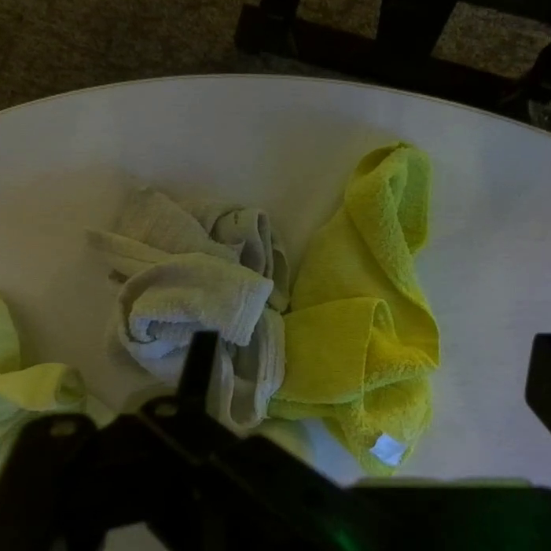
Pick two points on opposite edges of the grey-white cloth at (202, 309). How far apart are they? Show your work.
Actual size ≈ 11.8 cm
Edges: (117, 304), (279, 314)
Size in pixels = √((279 - 117)² + (314 - 304)²) = 162 px
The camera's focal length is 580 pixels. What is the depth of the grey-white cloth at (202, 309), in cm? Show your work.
Depth = focal length × actual size / size in pixels = 580 × 11.8 / 162 = 42.2 cm
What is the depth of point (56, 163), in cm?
47.8
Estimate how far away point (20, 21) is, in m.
1.210
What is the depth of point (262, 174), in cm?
45.1
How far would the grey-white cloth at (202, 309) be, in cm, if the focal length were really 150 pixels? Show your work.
Depth = focal length × actual size / size in pixels = 150 × 11.8 / 162 = 10.9 cm
